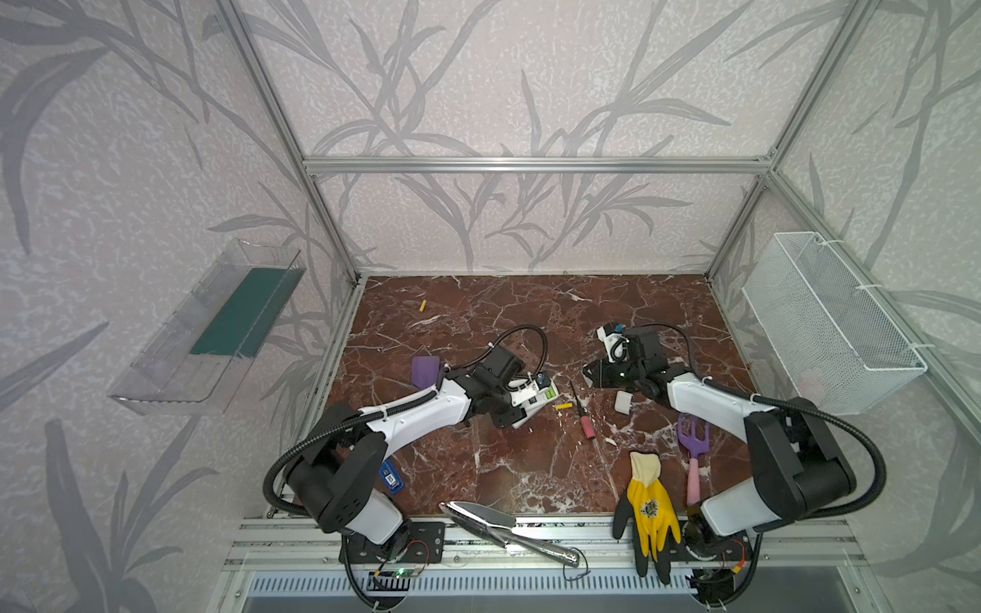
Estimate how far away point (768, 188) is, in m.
0.980
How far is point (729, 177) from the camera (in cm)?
102.8
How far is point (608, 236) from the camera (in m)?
1.189
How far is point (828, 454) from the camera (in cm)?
46.2
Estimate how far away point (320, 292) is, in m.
1.112
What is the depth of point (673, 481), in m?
0.837
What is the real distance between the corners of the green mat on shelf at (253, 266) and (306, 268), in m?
0.119
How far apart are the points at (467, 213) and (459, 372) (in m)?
0.606
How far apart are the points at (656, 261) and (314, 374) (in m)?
1.117
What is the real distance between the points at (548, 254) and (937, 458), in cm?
95.1
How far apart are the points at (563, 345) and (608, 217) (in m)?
0.409
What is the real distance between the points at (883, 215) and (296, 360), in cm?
133.2
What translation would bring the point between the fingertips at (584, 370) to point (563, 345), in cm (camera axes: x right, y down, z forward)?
-3.2, -4.8, 14.6
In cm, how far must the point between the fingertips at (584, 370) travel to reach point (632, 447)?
20.9
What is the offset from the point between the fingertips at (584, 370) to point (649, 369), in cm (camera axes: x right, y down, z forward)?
9.2, -3.6, -19.3
